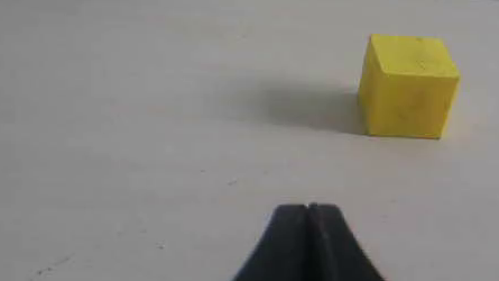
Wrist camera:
Operator: fingertips to the yellow cube at pixel (408, 87) under 200mm? If something is missing from the image, reply n/a.
Robot: no
